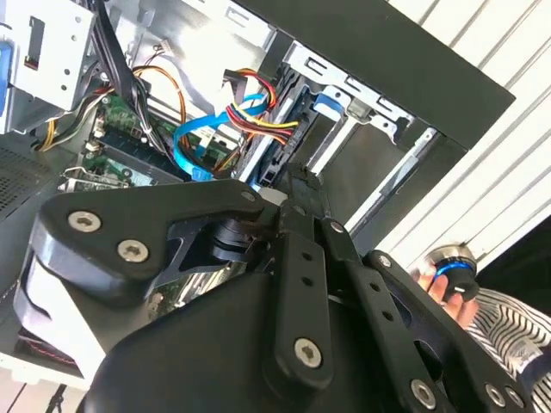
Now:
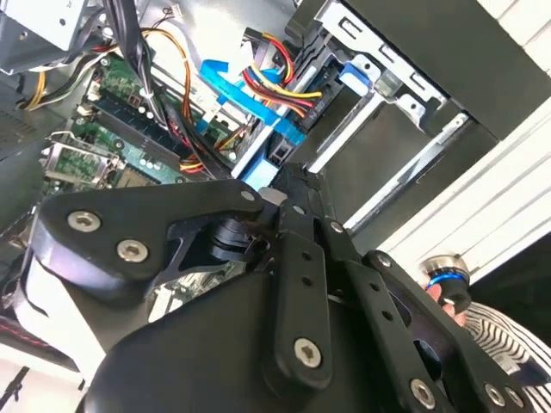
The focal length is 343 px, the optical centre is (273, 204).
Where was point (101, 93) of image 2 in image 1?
[105, 129]
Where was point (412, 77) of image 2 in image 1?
[379, 101]
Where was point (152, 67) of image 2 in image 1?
[150, 100]
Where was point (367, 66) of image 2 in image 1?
[337, 95]
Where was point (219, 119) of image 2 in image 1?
[216, 139]
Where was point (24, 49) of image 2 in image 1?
[33, 108]
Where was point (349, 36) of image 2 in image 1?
[315, 73]
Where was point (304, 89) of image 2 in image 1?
[283, 119]
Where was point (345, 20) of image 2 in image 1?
[310, 60]
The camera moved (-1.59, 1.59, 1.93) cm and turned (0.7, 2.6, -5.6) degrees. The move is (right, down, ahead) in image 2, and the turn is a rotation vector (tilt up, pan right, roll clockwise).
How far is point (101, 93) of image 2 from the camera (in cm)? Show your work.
Same point in image 1: (105, 129)
Lens distortion: small
With the camera's turn undone = (105, 129) rotated by (-0.7, -2.6, 5.6) degrees = (94, 115)
Parallax in y = 115 − 93 = 22 px
Pixels from centre = 115 − 204 = -89 px
Depth = (focal length × move down − pixels from centre × move ahead) ÷ parallax = (343 × 1.59 − (-89) × 1.93) ÷ 22 = (545.37 − (-171.77)) ÷ 22 = 717.14 ÷ 22 = 32.6 cm
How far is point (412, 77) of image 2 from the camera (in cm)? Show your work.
Same point in image 1: (379, 101)
Lens distortion: small
With the camera's turn undone = (379, 101) rotated by (-0.7, -2.6, 5.6) degrees = (371, 117)
Parallax in x = 371 − 412 = -41 px
Pixels from centre = 371 − 273 = 98 px
Depth = (focal length × move right − pixels from centre × move ahead) ÷ parallax = (343 × (-1.59) − 98 × 1.93) ÷ (-41) = (-545.37 − 189.14) ÷ (-41) = -734.51 ÷ (-41) = 17.9 cm
